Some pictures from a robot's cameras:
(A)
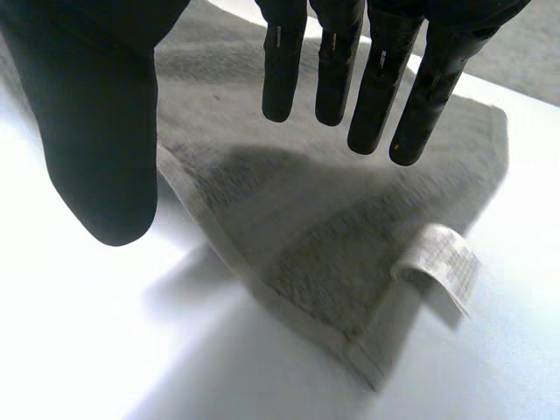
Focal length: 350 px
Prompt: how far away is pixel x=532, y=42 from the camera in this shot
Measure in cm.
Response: 50.7 cm.

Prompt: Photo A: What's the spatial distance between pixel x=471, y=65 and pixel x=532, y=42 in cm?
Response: 8.2 cm.

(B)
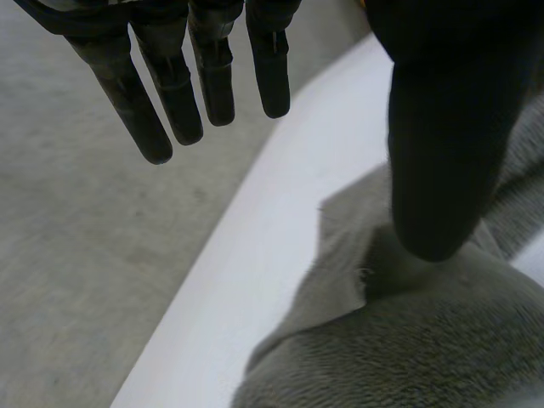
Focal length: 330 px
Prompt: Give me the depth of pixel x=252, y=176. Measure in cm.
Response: 77.9 cm.

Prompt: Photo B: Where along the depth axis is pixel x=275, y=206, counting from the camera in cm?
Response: 53.9 cm.

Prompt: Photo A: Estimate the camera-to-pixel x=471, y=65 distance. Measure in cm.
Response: 56.1 cm.

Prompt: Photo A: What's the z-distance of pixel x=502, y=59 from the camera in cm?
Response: 53.7 cm.

